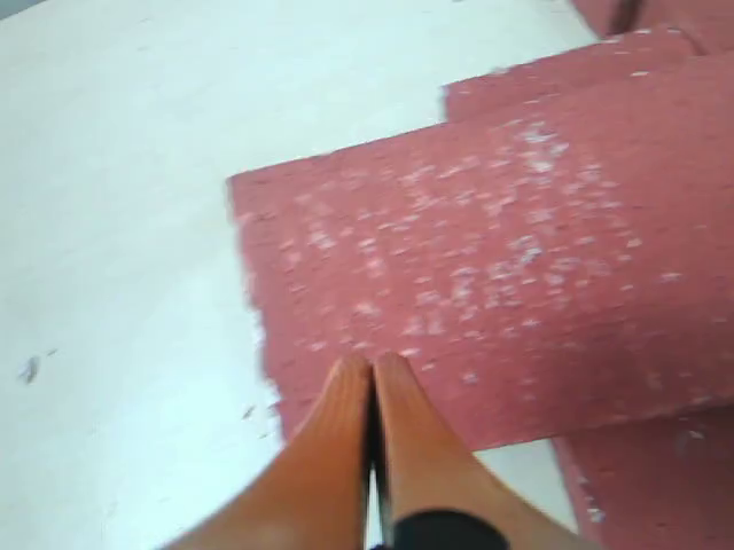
(1) how far the askew brick @ (650, 484) from gripper fingers
Measure in cm.
Solution: 15.2 centimetres.
